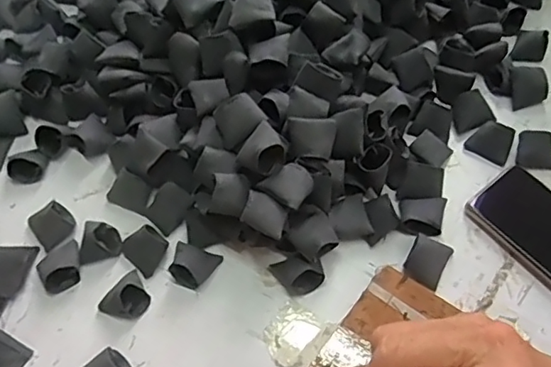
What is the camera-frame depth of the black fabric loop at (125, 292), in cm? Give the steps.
Edge pixels: (138, 271), (99, 311)
True size parallel to the image plane ≈ 4.8 cm
Apparent size = √((138 - 99)² + (311 - 271)²) = 56 px
Focal length ≈ 550 px
Distance = focal length · true size / apparent size = 550 · 4.8 / 56 = 47.1 cm
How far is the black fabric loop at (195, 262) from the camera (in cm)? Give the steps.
Edge pixels: (176, 245), (222, 261)
True size parallel to the image plane ≈ 4.4 cm
Apparent size = √((222 - 176)² + (261 - 245)²) = 49 px
Distance = focal length · true size / apparent size = 550 · 4.4 / 49 = 49.4 cm
